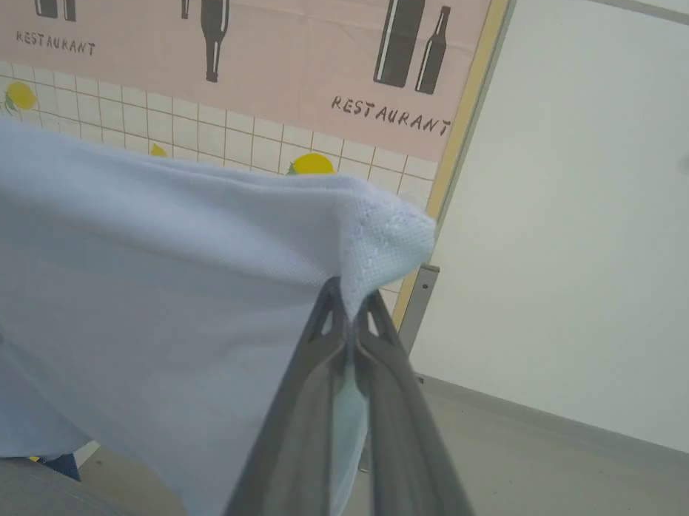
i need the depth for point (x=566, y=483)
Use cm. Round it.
about 80 cm

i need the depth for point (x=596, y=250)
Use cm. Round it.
about 71 cm

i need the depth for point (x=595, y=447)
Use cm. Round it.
about 89 cm

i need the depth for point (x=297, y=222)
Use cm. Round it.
about 12 cm

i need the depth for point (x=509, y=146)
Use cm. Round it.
about 67 cm

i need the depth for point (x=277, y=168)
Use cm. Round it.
about 60 cm

